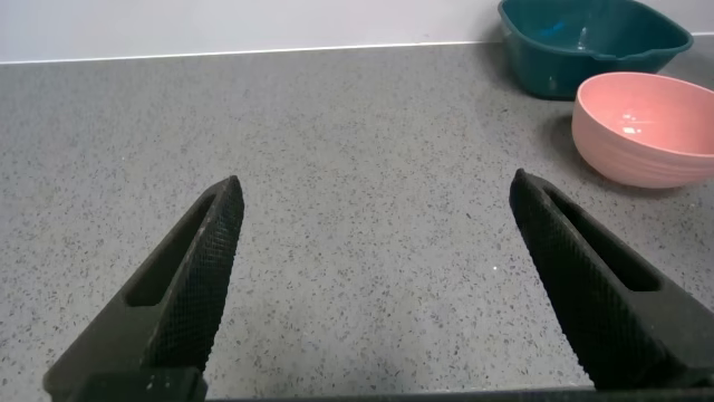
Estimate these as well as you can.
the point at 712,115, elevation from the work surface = 6.2 cm
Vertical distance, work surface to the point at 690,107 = 5.9 cm
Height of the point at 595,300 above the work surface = 18.7 cm
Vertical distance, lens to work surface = 26.0 cm
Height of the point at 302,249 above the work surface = 0.0 cm
